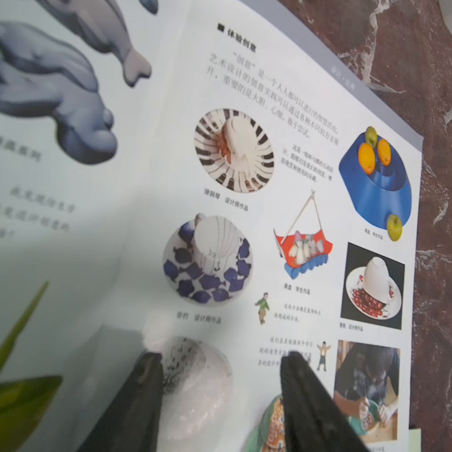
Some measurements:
(1) Distance the end effector must still advance to draw level with the pale green sticky note? (Unit: centimeters)
Solution: Roughly 3.3 centimetres ahead of the tips.
(2) How do I reposition the tool tip sideways and up or down so it's aimed at the pale green sticky note? (Unit: centimeters)
Solution: Shift 11.5 centimetres right and 11.2 centimetres down.
(3) Relative to the gripper's current aim, how far over and up or down is the booklet? (Unit: centimeters)
Solution: You'd go 3.8 centimetres left and 5.2 centimetres up.
